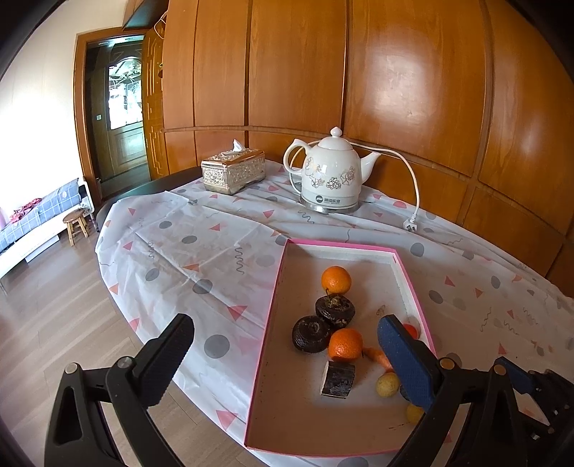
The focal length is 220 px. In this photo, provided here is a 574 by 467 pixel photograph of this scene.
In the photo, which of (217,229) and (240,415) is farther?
(217,229)

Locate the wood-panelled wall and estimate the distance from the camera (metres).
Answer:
(412, 90), 0.366 metres

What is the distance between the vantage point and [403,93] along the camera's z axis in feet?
1.271

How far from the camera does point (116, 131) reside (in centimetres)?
259.1

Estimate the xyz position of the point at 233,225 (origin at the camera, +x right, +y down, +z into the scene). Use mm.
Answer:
(-106, -50, 443)

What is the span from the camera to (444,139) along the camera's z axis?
0.384 m

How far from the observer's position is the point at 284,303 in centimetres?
28.2

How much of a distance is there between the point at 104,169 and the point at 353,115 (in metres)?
4.085

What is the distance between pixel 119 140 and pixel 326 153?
4141 mm

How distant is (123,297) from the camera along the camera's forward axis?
0.287 m

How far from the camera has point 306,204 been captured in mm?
534

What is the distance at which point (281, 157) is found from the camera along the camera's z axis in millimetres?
718

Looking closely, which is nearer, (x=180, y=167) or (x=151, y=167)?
(x=180, y=167)

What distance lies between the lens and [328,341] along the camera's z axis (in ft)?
0.710

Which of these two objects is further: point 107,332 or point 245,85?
point 107,332

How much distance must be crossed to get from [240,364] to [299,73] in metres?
0.728

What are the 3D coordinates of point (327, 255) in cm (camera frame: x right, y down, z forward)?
(6.9, 0.9, 35.9)

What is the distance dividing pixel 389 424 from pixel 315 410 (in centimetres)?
7.8
